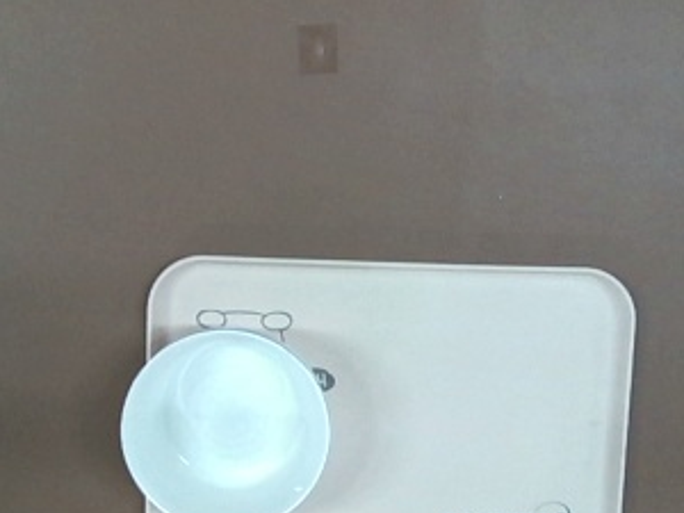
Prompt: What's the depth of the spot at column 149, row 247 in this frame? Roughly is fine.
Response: 22 inches

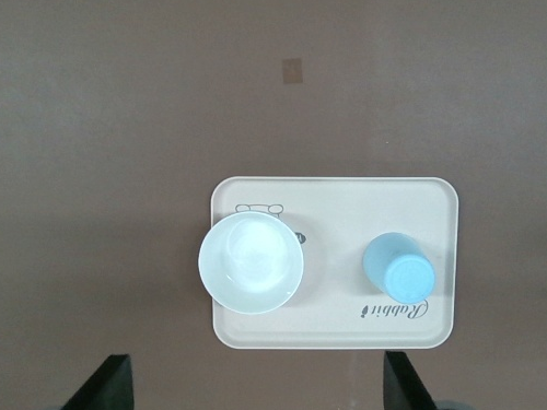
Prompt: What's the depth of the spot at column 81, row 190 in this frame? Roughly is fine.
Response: 21 inches

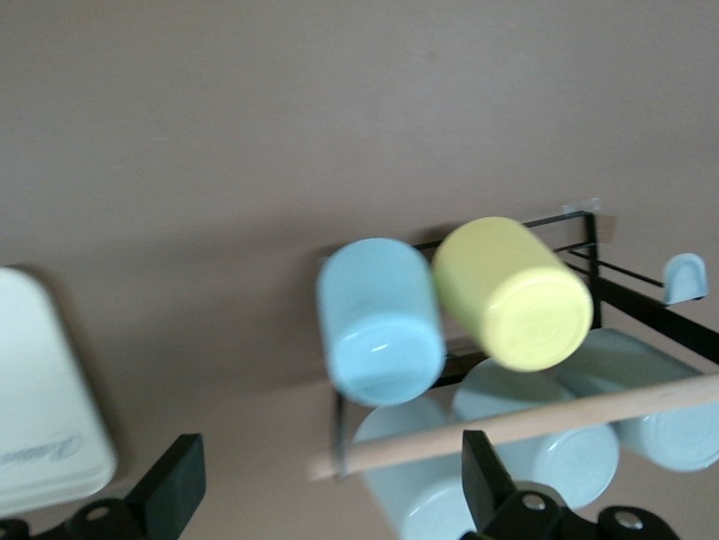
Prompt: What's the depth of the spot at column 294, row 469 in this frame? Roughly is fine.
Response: 16 inches

